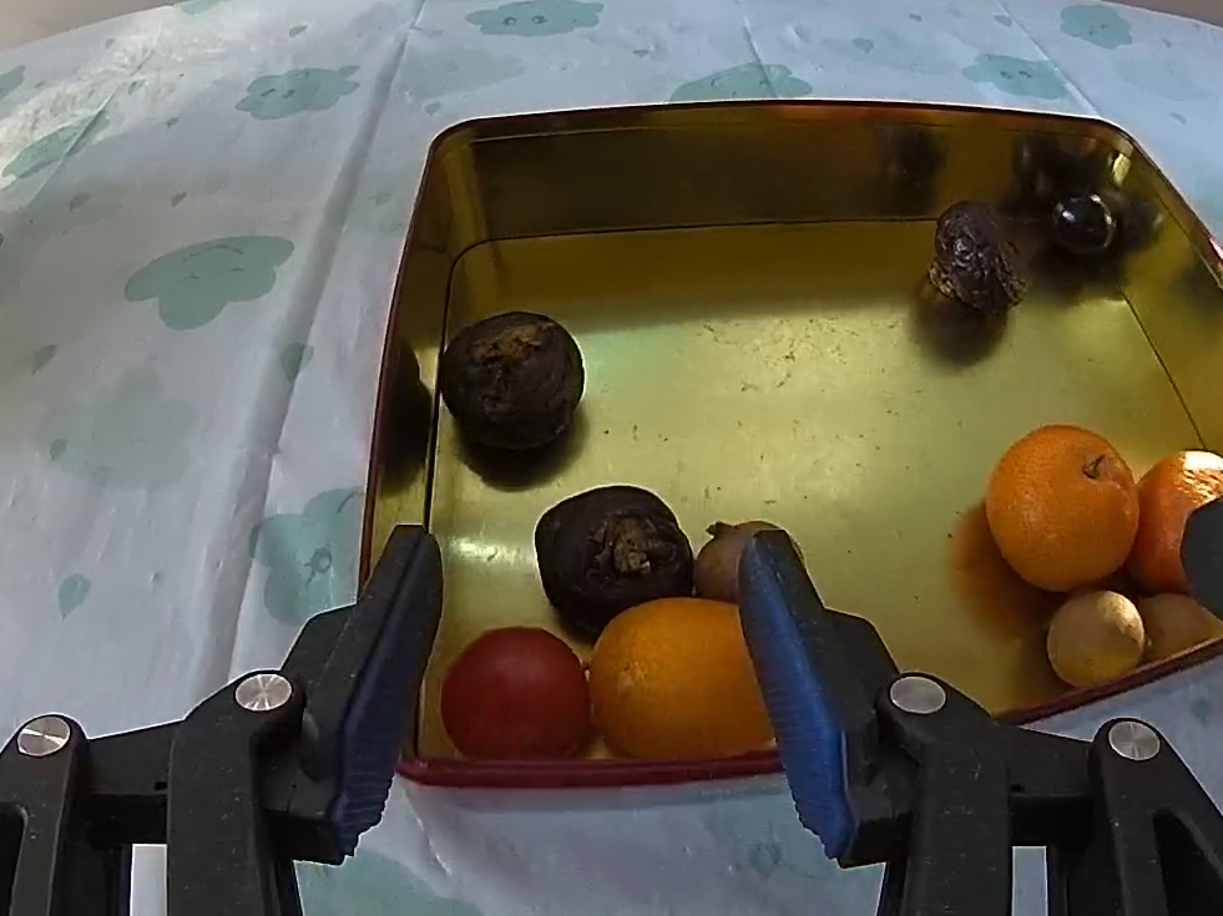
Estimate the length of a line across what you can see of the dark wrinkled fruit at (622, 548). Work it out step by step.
Actual size ≈ 3.3 cm
Opposite edges: (541, 585), (678, 524)
Size in pixels = √((678 − 541)² + (585 − 524)²) = 150 px
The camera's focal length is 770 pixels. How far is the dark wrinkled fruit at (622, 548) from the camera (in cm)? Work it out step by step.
Depth = focal length × actual size / size in pixels = 770 × 3.3 / 150 = 16.9 cm
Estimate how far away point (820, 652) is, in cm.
8.6
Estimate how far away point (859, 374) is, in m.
0.214
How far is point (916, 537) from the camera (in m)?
0.179
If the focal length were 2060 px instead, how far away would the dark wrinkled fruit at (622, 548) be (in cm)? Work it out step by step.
Depth = focal length × actual size / size in pixels = 2060 × 3.3 / 150 = 45.3 cm
